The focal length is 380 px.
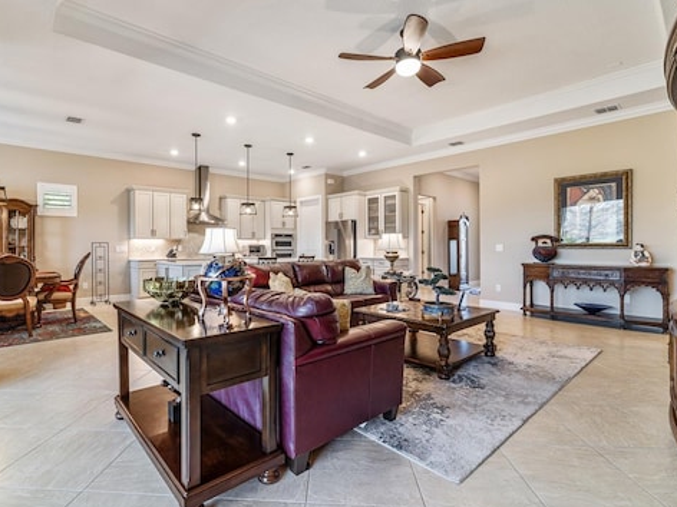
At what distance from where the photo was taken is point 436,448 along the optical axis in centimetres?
212

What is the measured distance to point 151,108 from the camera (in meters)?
4.72

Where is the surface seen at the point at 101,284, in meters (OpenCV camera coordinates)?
(-4.54, 0.59, 6.93)

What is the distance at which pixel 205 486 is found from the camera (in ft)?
5.07

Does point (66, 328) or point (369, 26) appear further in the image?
point (66, 328)

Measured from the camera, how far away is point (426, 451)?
6.84ft

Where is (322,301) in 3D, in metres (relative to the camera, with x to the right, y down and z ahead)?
(-0.09, 0.24, 1.91)

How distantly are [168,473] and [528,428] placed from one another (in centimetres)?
206

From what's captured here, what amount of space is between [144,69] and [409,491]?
4178 mm

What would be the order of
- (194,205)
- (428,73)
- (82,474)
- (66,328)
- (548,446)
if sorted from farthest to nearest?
(194,205), (66,328), (428,73), (548,446), (82,474)

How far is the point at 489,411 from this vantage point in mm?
2618

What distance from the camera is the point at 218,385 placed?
1.60 m

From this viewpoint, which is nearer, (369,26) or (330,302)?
(330,302)

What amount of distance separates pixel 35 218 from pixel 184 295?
18.9 feet

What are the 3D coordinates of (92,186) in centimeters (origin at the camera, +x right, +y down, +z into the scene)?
(-464, -126, 680)

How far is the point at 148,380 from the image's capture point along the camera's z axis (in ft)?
10.3

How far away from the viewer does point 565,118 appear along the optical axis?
5.46m

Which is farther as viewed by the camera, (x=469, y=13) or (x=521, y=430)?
(x=469, y=13)

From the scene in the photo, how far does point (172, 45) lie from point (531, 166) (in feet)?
17.8

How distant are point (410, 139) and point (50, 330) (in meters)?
6.17

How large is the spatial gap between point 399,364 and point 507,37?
3366 mm

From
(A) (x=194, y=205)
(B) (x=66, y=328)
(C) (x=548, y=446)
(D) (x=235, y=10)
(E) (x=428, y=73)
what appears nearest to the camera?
(C) (x=548, y=446)

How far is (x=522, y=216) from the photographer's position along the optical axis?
6.33 m
